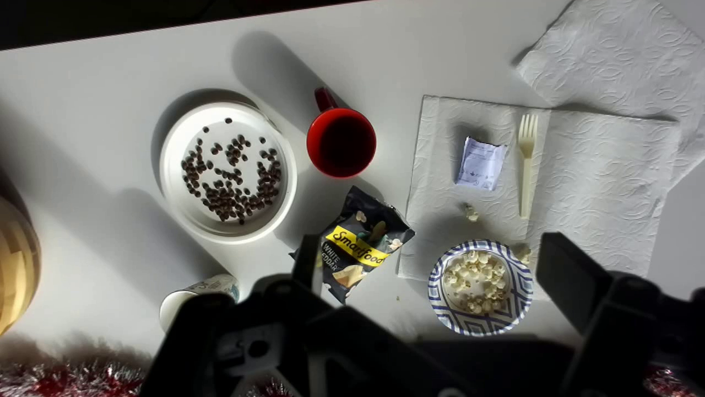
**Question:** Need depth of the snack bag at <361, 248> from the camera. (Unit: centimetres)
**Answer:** 58.0 cm

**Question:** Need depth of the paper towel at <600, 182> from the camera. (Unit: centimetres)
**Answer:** 57.4 cm

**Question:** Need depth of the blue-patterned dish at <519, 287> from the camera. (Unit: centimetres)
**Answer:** 58.7 cm

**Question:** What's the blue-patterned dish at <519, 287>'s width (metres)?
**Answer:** 0.145 m

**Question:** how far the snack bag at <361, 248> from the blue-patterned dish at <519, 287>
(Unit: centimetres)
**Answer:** 23.7 cm

